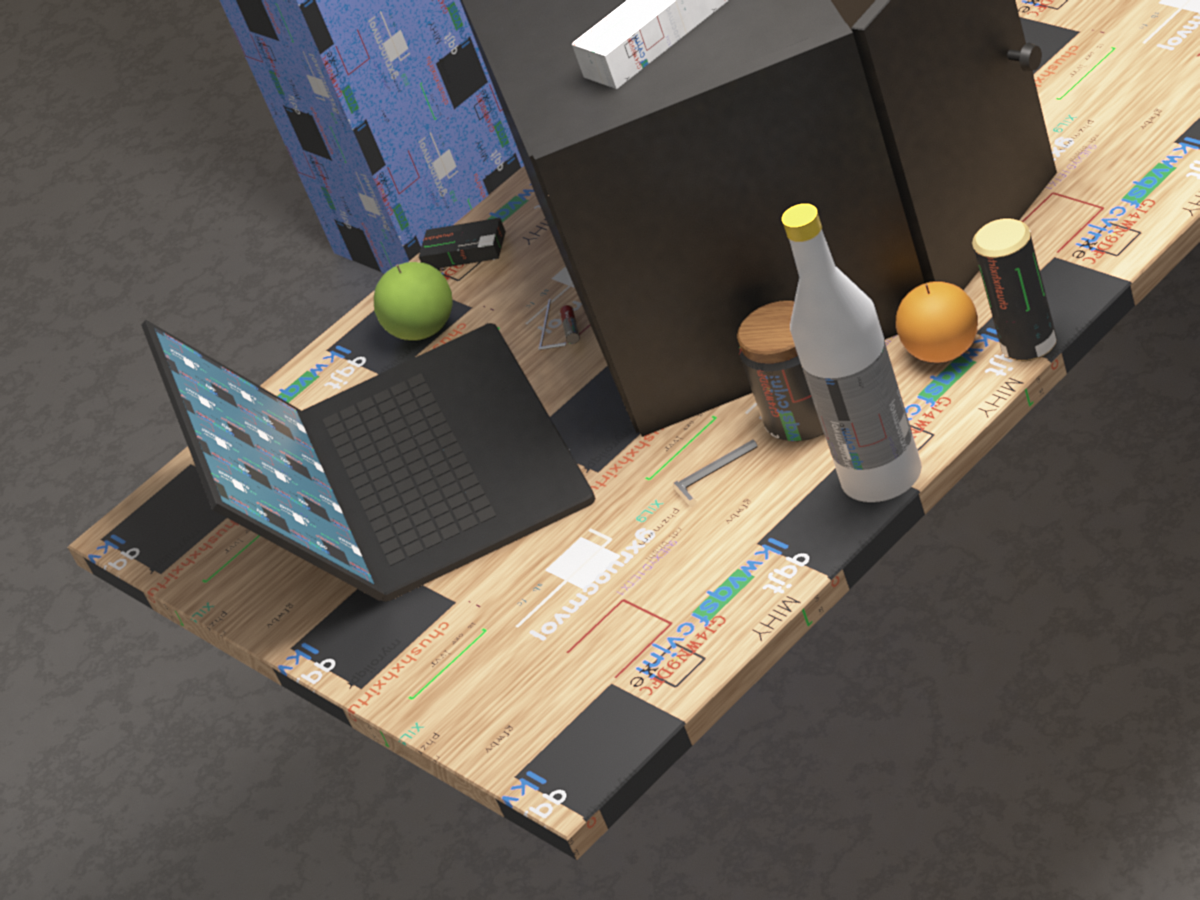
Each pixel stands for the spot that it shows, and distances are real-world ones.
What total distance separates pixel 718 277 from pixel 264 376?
163.0cm

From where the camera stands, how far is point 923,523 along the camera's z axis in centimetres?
346.2

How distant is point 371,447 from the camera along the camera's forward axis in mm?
2790

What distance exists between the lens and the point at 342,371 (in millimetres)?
2925

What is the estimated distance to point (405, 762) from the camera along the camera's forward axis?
341.9 cm

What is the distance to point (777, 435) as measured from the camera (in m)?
2.622

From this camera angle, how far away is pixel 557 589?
2.568 metres

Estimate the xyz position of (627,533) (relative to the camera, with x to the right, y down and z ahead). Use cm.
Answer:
(2.6, 7.8, 259.7)

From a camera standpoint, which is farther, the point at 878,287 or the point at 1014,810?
the point at 1014,810

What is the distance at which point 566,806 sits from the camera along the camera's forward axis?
235.9cm

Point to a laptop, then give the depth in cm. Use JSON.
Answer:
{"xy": [380, 460], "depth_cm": 277.0}

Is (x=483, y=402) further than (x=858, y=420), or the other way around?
(x=483, y=402)

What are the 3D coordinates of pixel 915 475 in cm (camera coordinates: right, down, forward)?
(28.5, 2.3, 252.9)

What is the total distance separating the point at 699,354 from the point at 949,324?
9.39 inches

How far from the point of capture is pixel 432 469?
8.972 feet

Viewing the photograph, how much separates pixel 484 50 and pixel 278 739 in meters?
1.177

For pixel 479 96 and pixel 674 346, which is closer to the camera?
pixel 674 346

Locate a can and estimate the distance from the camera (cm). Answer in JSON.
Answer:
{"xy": [1014, 289], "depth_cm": 255.1}

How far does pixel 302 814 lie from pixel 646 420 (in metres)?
0.952
